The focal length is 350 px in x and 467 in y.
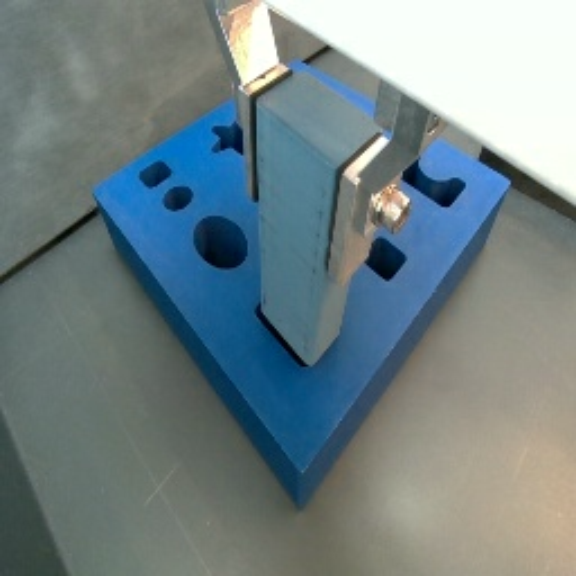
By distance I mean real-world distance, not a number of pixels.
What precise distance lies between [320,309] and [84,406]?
17.6 cm

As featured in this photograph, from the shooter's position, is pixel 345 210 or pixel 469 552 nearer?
pixel 345 210

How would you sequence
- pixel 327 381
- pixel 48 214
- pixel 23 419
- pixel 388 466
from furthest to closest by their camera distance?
1. pixel 48 214
2. pixel 23 419
3. pixel 388 466
4. pixel 327 381

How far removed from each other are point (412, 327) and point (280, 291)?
0.089 metres

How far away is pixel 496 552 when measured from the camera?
18.4 cm

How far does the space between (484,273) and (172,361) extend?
24.7cm

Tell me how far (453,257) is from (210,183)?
0.176 m

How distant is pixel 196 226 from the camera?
0.810ft

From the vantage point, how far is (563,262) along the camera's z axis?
28.3 centimetres

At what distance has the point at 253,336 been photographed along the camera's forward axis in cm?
19.9

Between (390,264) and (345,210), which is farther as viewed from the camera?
(390,264)

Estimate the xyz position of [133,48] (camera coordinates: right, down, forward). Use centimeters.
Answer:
(-14.6, -18.0, 34.6)

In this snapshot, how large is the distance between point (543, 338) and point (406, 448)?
0.125 m

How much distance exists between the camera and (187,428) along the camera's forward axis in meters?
0.224

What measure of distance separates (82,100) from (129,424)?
235 mm

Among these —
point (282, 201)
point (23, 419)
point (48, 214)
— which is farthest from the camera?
point (48, 214)

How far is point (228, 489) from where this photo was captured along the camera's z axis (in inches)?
8.06

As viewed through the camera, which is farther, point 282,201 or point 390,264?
point 390,264

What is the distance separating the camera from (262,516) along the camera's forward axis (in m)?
0.197

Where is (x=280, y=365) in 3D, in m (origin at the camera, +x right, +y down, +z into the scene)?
(-0.001, 0.030, 0.189)

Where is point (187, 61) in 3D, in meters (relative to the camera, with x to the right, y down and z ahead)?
(-0.101, -0.185, 0.377)

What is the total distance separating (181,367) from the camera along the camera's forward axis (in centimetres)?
24.6

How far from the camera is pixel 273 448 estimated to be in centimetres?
18.1
